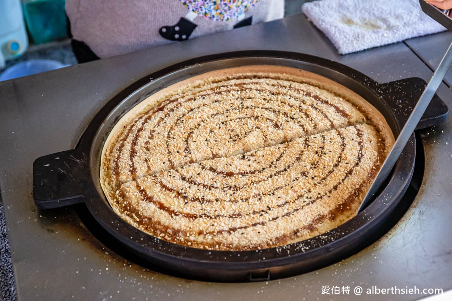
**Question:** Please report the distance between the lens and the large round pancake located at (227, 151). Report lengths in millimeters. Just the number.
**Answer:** 922

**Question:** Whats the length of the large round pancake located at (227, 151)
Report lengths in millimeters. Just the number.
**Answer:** 418

